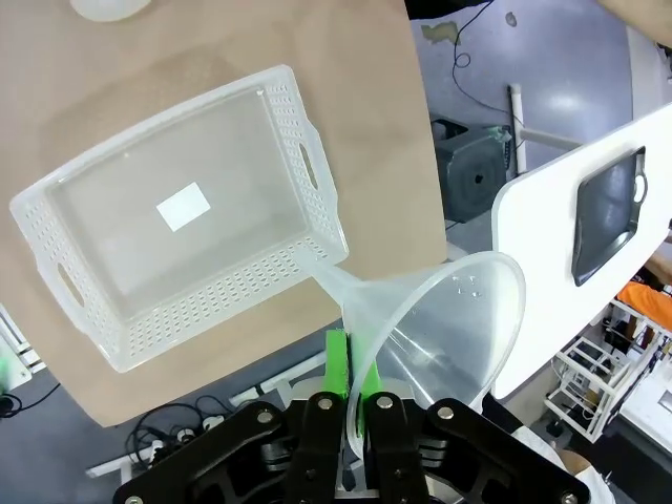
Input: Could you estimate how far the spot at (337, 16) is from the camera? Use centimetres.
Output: 38.1 cm.
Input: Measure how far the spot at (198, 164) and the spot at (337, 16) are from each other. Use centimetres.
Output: 23.3 cm.
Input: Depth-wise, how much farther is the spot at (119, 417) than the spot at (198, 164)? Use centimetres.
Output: 6.0 cm.
